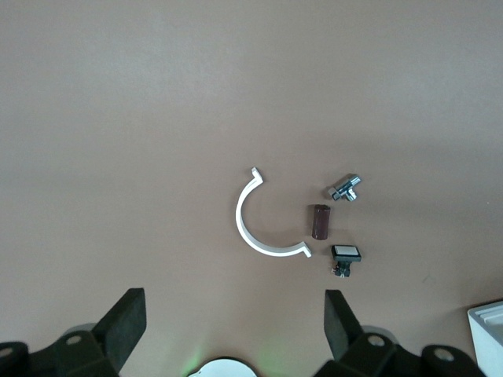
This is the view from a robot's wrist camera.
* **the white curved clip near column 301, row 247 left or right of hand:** right
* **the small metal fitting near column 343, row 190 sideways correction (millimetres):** 168 right
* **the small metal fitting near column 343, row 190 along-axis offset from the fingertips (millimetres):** 383
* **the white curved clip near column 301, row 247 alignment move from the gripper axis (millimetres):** 100 right / 80 down
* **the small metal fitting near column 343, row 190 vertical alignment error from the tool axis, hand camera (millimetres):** 31 up
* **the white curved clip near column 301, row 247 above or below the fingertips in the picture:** above
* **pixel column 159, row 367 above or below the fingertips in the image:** below
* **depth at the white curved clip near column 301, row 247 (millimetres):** 580
